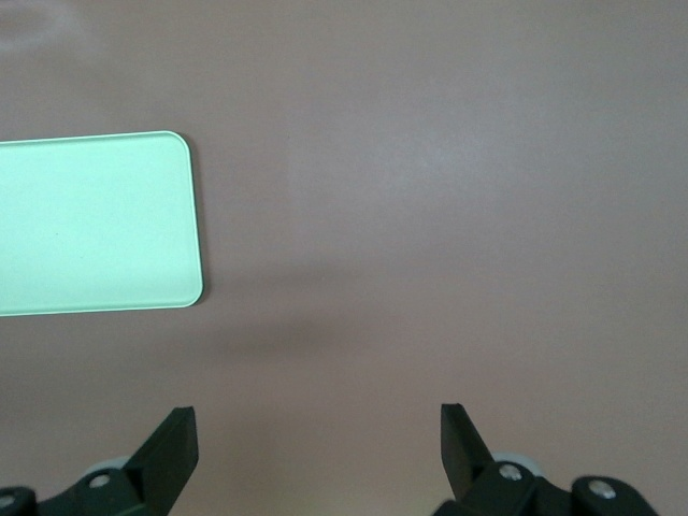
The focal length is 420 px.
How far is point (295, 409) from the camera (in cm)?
66.0
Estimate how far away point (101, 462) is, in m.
0.684
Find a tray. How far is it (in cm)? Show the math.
Pixel: (99, 233)
Edges: (92, 137), (101, 310)
Size in the image = sqrt((101 - 92)**2 + (310 - 137)**2) = 173 px
Actual size ~ 26.4 cm
Depth = focal length * actual size / size in the image = 420 * 26.4 / 173 = 64.1 cm
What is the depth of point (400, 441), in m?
0.660
